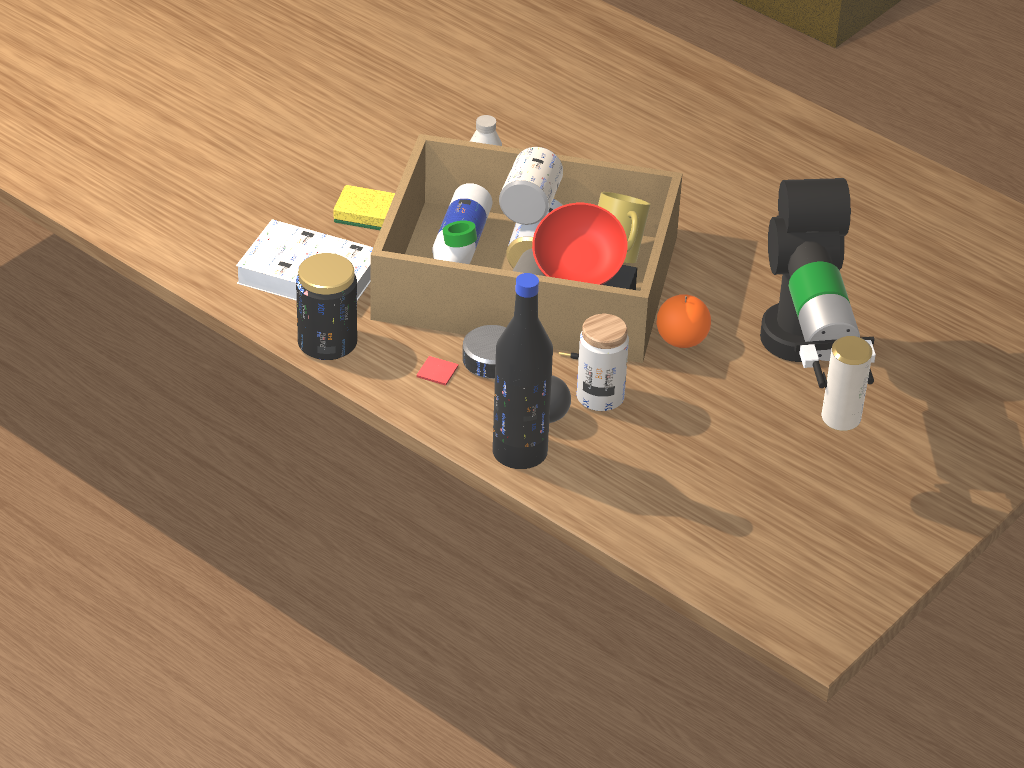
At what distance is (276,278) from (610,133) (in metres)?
0.652

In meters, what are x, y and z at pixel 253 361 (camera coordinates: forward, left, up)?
(4.980, 0.464, 0.040)

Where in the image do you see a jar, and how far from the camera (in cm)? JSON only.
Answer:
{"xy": [326, 306], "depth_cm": 387.5}

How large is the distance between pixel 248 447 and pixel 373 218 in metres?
0.779

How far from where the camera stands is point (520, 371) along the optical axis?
3.673m

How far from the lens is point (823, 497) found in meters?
3.764

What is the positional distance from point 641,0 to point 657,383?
2.130m

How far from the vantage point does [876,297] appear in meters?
4.091

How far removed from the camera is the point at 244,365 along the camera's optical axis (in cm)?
497.1

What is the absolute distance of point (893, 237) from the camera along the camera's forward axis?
4200 millimetres

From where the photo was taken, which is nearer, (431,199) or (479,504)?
(431,199)

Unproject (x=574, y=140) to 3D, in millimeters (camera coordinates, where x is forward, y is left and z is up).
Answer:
(4363, -98, 383)

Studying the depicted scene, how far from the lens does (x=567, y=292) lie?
3908mm

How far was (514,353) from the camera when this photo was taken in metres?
3.663

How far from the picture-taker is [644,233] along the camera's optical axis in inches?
164.46

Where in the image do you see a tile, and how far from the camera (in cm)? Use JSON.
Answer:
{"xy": [437, 370], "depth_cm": 393.1}

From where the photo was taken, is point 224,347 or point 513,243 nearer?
point 513,243

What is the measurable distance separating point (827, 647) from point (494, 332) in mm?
714

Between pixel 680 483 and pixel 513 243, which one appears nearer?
pixel 680 483
